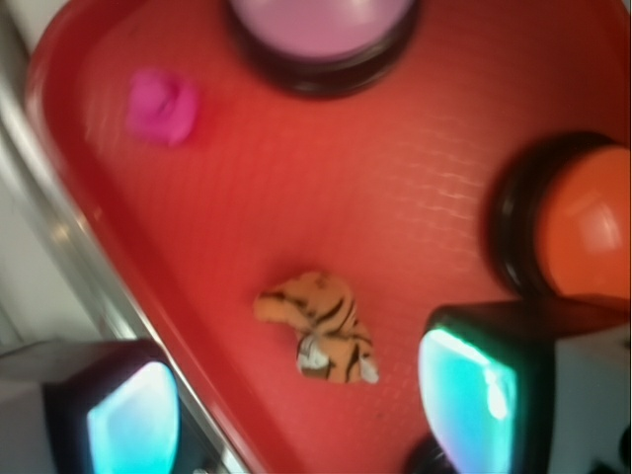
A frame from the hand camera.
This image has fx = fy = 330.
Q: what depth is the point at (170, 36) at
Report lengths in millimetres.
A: 146 millimetres
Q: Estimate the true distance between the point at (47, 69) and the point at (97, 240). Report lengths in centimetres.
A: 8.3 centimetres
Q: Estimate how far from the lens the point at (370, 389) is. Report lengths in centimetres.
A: 17.4 centimetres
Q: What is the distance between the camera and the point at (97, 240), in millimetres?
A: 157 millimetres
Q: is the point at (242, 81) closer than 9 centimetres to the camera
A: No
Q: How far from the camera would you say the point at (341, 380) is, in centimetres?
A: 14.2 centimetres
